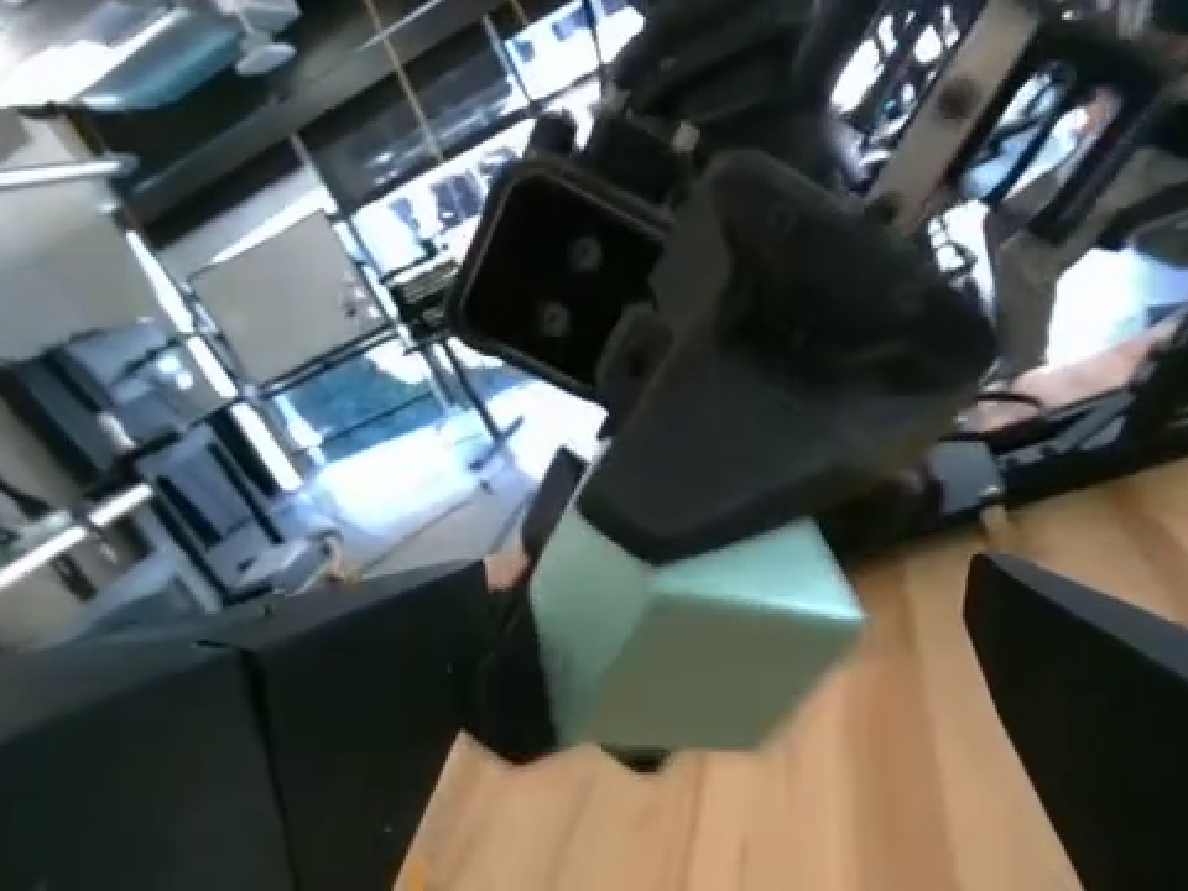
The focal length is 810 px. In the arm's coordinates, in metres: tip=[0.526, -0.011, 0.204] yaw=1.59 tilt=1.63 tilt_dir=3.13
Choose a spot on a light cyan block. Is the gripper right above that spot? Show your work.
Light cyan block: at (694, 644)
Spot straight below the gripper: (723, 593)
Offset right in the picture ≈ -0.006 m
Offset up in the picture ≈ -0.007 m
Picture right, in the arm's axes = (cos(yaw), sin(yaw)) = (cos(1.59), sin(1.59)) = (-0.019, 1.000)
Picture up, in the arm's axes = (-sin(yaw), cos(yaw)) = (-1.000, -0.019)
Move = offset right × picture right + offset up × picture up = -0.006 × (-0.019, 1.000) + (-0.007) × (-1.000, -0.019) = (0.007, -0.006) m
Target = tip + move = (0.526, -0.011) + (0.007, -0.006) = (0.533, -0.017) m
Distance to move = √(0.007² + (-0.006)²) = 0.009 m
Lined up (within 0.02 m)? 0.009 < 0.02, so yes
